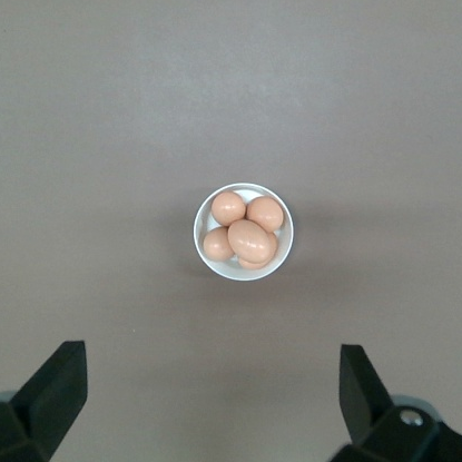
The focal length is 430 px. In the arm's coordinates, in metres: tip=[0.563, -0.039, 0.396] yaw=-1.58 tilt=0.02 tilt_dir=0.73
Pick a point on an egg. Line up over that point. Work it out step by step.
Egg: at (228, 205)
Where the gripper would land: (237, 216)
Offset right in the image ≈ -0.010 m
Offset up in the image ≈ 0.013 m
Image right, in the arm's axes = (cos(yaw), sin(yaw)) = (cos(-1.58), sin(-1.58)) = (-0.009, -1.000)
Image up, in the arm's axes = (-sin(yaw), cos(yaw)) = (1.000, -0.009)
Move = offset right × image right + offset up × image up = -0.010 × (-0.009, -1.000) + 0.013 × (1.000, -0.009) = (0.013, 0.010) m
Goal = tip + move = (0.563, -0.039) + (0.013, 0.010) = (0.576, -0.029) m
Length of the move = √(0.013² + 0.010²) = 0.016 m
Lined up already (within 0.02 m)? 0.016 < 0.02, so yes
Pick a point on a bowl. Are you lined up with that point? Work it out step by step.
Bowl: at (204, 223)
Where the gripper would land: (237, 216)
Offset right in the image ≈ -0.042 m
Offset up in the image ≈ -0.012 m
Image right, in the arm's axes = (cos(yaw), sin(yaw)) = (cos(-1.58), sin(-1.58)) = (-0.009, -1.000)
Image up, in the arm's axes = (-sin(yaw), cos(yaw)) = (1.000, -0.009)
Move = offset right × image right + offset up × image up = -0.042 × (-0.009, -1.000) + (-0.012) × (1.000, -0.009) = (-0.012, 0.042) m
Goal = tip + move = (0.563, -0.039) + (-0.012, 0.042) = (0.551, 0.003) m
Length of the move = √((-0.012)² + 0.042²) = 0.044 m
Lined up (within 0.02 m)? 0.044 ≥ 0.02, so no
